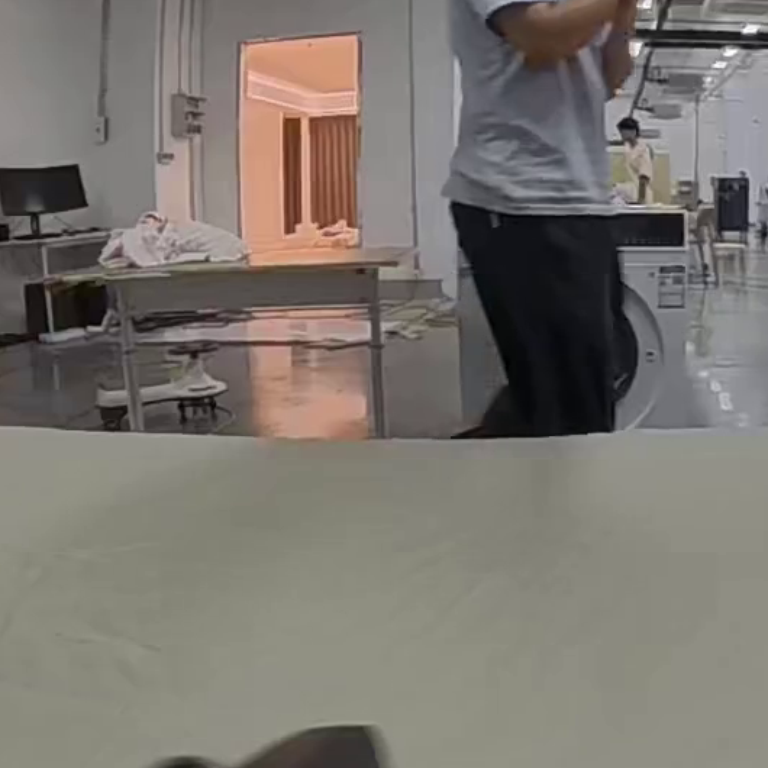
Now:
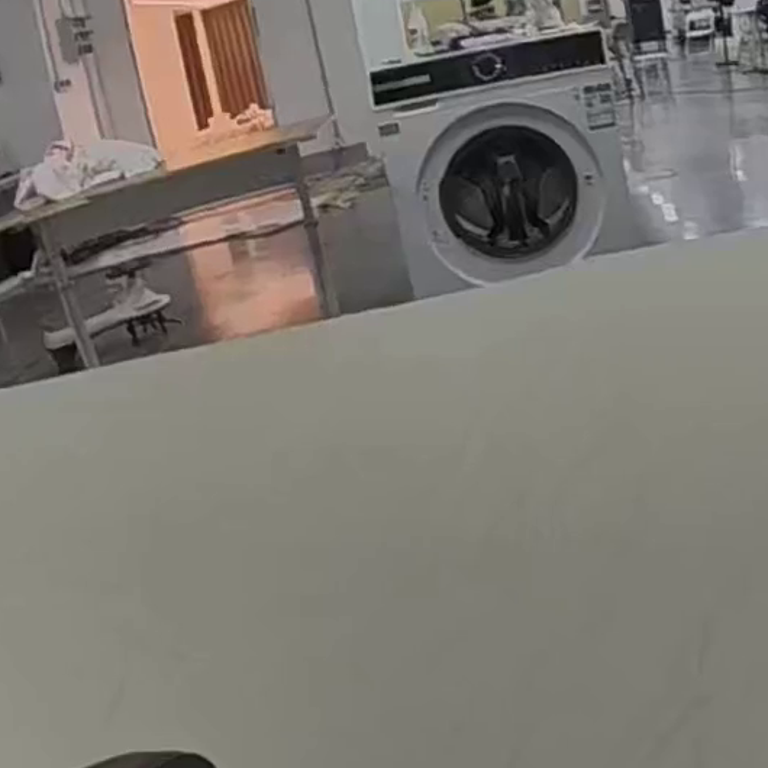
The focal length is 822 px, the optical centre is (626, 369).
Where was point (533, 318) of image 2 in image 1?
[573, 475]
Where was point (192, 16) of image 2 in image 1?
[300, 121]
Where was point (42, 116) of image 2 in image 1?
[141, 183]
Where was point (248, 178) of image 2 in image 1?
[324, 290]
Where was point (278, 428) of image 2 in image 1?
[313, 527]
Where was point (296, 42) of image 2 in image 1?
[394, 168]
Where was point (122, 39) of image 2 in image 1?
[231, 128]
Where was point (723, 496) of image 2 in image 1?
[721, 667]
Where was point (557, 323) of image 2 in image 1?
[594, 484]
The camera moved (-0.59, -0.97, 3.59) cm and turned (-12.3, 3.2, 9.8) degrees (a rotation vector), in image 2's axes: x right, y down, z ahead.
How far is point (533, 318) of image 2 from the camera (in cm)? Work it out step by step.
Match in image 1: (573, 475)
Lens distortion: small
With the camera's turn undone = (573, 475) rotated by (12.3, -3.2, -9.8) degrees = (531, 310)
Disparity in y = 310 − 318 = -8 px, too small to triangulate
Depth ≈ 84.9 cm
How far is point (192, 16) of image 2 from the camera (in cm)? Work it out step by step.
Match in image 1: (300, 121)
Lens distortion: too large to triangulate
Depth ≈ 617.0 cm
